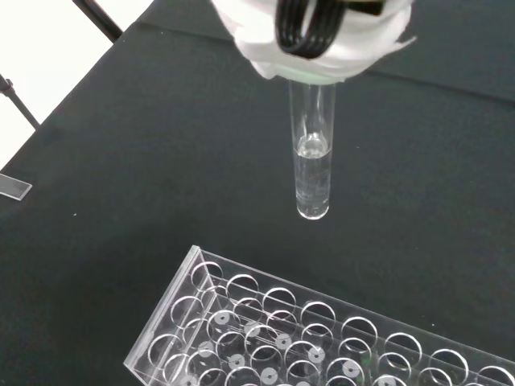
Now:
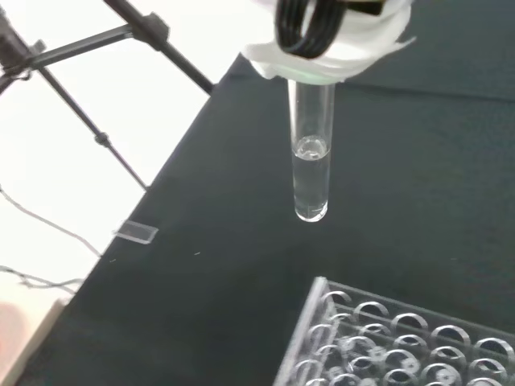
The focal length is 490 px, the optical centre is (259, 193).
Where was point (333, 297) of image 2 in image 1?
[208, 267]
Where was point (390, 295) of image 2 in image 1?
[273, 269]
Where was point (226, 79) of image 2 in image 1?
[136, 26]
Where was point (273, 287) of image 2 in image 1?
[154, 255]
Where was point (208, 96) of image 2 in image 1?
[111, 42]
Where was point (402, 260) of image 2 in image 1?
[290, 234]
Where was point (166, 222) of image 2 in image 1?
[45, 178]
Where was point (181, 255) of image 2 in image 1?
[56, 214]
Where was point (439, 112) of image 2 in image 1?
[346, 88]
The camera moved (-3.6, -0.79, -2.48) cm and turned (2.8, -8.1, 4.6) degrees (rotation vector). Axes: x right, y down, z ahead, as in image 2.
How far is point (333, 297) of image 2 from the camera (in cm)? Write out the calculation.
Same point in image 1: (208, 267)
Lens distortion: small
Corrected for the turn = (208, 267) rotated by (-2.8, 8.1, -4.6) degrees = (284, 292)
Disparity in x = 284 - 333 = -49 px
Pixels from centre = 284 - 259 = 25 px
Depth = (focal length * move right - pixels from centre * move ahead) / disparity = (490 * (-3.6) - 25 * (-2.48)) / (-49) = (-1764 - (-62)) / (-49) = -1702 / (-49) = 34.7 cm
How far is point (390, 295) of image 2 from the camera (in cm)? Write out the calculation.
Same point in image 1: (273, 269)
Lens distortion: small
Corrected for the turn = (273, 269) rotated by (-2.8, 8.1, -4.6) degrees = (351, 291)
Disparity in x = 351 - 390 = -39 px
Pixels from centre = 351 - 259 = 92 px
Depth = (focal length * move right - pixels from centre * move ahead) / disparity = (490 * (-3.6) - 92 * (-2.48)) / (-39) = (-1764 - (-228.16)) / (-39) = -1535.84 / (-39) = 39.4 cm
